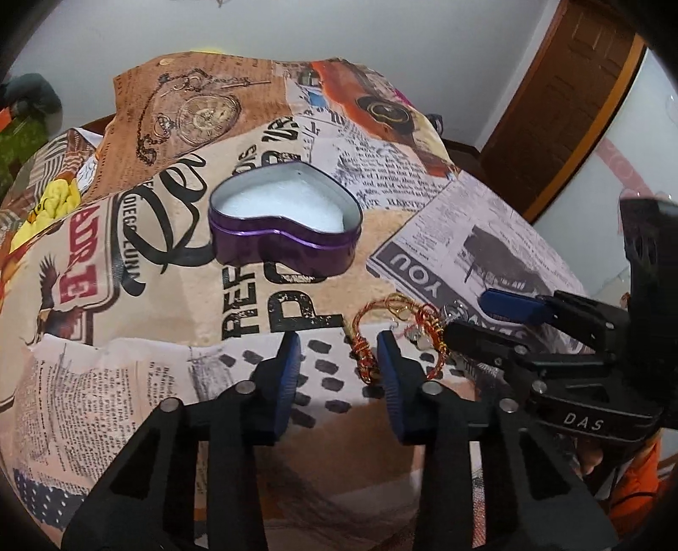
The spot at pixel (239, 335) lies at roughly 13 cm from the camera.
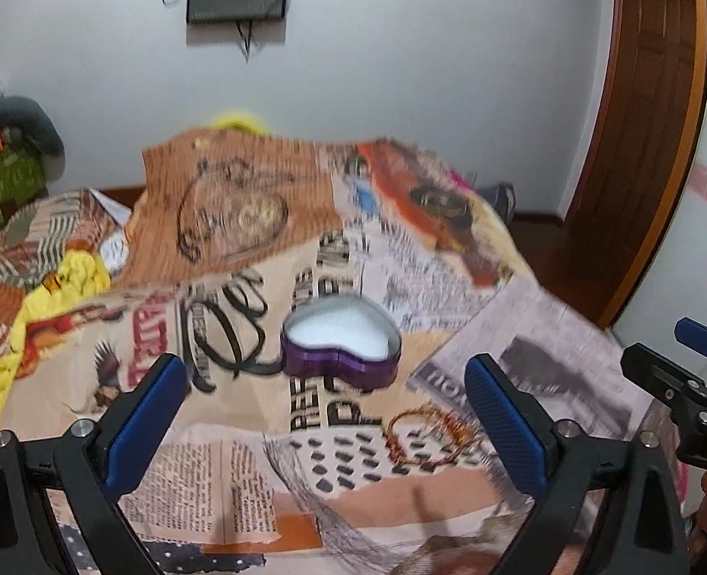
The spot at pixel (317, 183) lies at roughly 64 cm from the camera.
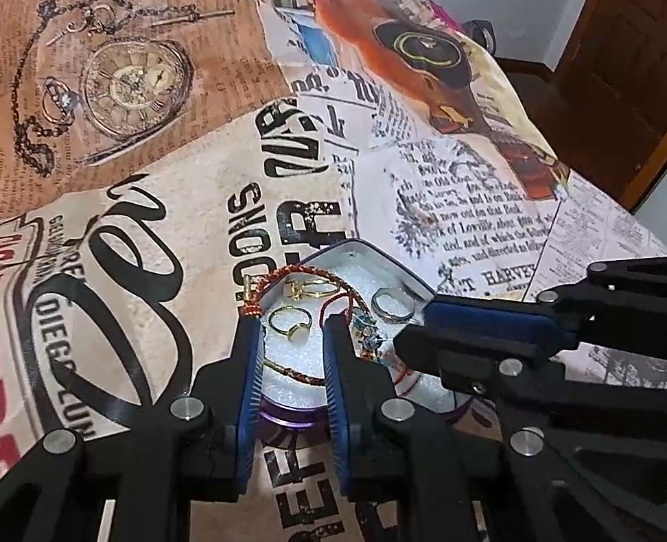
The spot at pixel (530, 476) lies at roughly 7 cm from the camera.
